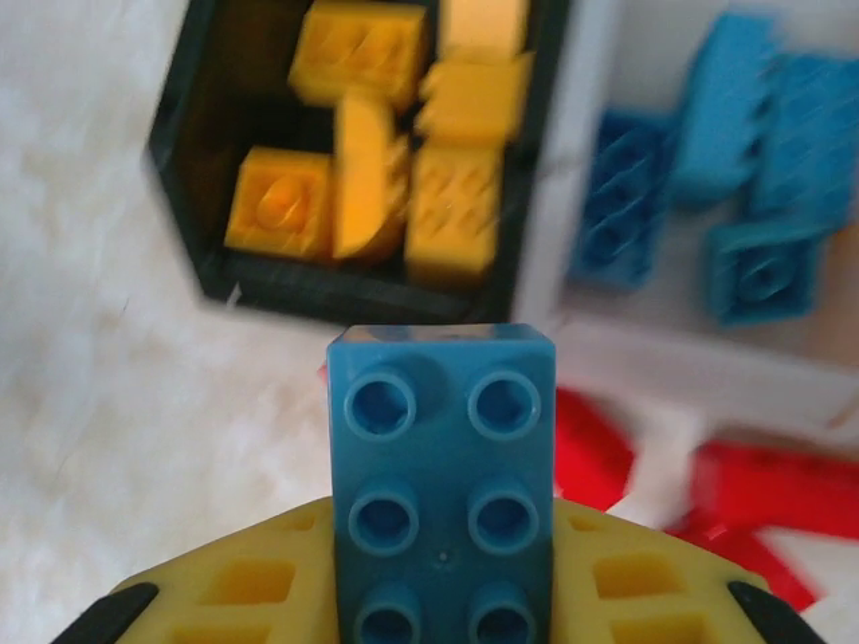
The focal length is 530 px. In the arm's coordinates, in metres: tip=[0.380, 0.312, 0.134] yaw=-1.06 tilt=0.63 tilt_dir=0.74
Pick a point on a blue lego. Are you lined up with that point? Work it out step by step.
Blue lego: pixel (443, 409)
Spot straight below the gripper: (433, 527)
Offset right in the image ≈ 0.006 m
Offset up in the image ≈ 0.021 m
Image right, in the arm's axes = (cos(yaw), sin(yaw)) = (cos(-1.06), sin(-1.06)) = (0.489, -0.872)
Image up, in the arm's axes = (-sin(yaw), cos(yaw)) = (0.872, 0.489)
Move = offset right × image right + offset up × image up = 0.006 × (0.489, -0.872) + 0.021 × (0.872, 0.489) = (0.021, 0.005) m
Goal = tip + move = (0.380, 0.312) + (0.021, 0.005) = (0.401, 0.317) m
Length of the move = √(0.021² + 0.005²) = 0.022 m
Lined up (within 0.02 m)? 0.022 ≥ 0.02, so no
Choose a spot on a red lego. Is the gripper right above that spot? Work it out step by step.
Red lego: pixel (744, 486)
Spot straight below the gripper: (433, 527)
Offset right in the image ≈ 0.088 m
Offset up in the image ≈ -0.005 m (measured parallel to the ground, though from here the point appears above the landing spot)
Image right, in the arm's axes = (cos(yaw), sin(yaw)) = (cos(-1.06), sin(-1.06)) = (0.489, -0.872)
Image up, in the arm's axes = (-sin(yaw), cos(yaw)) = (0.872, 0.489)
Move = offset right × image right + offset up × image up = 0.088 × (0.489, -0.872) + (-0.005) × (0.872, 0.489) = (0.039, -0.079) m
Goal = tip + move = (0.380, 0.312) + (0.039, -0.079) = (0.419, 0.233) m
Length of the move = √(0.039² + (-0.079)²) = 0.088 m
Lined up (within 0.02 m)? 0.088 ≥ 0.02, so no
